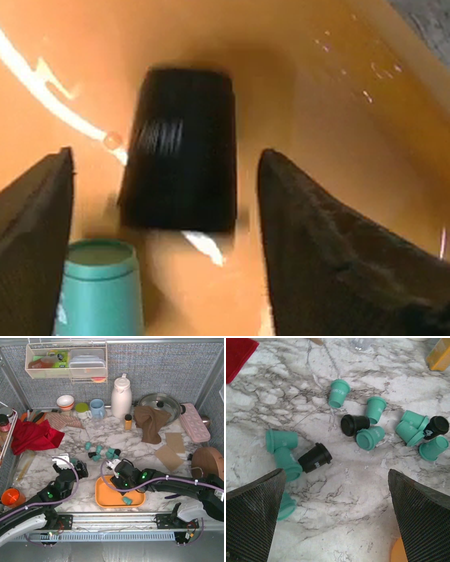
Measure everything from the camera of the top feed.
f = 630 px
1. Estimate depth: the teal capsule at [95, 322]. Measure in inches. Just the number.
7.5
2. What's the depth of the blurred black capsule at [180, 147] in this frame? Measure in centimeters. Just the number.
16.8
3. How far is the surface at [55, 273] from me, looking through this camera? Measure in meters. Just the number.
0.130
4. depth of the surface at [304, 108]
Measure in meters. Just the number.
0.191
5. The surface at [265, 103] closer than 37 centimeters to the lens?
Yep.
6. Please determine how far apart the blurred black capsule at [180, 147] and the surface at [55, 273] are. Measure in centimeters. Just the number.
5.2
